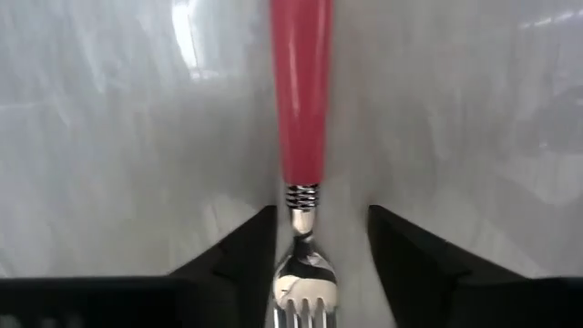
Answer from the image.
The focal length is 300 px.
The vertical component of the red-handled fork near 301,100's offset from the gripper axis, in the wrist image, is 44 mm up.
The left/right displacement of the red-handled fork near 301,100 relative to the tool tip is 8 mm to the left.
